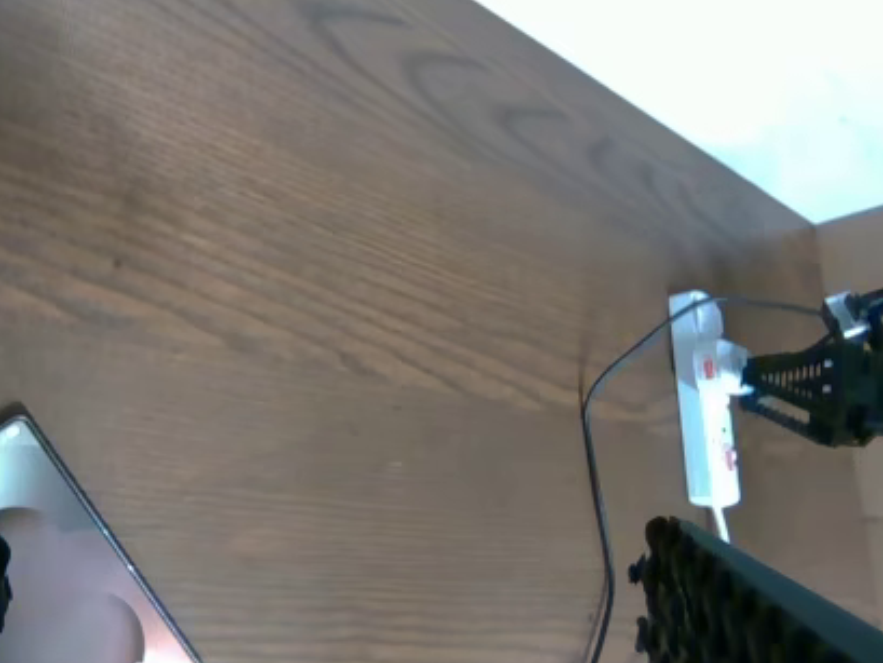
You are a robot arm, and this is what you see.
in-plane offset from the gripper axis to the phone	left by 0.112 metres, down by 0.202 metres
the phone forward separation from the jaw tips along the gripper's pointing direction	0.146 metres
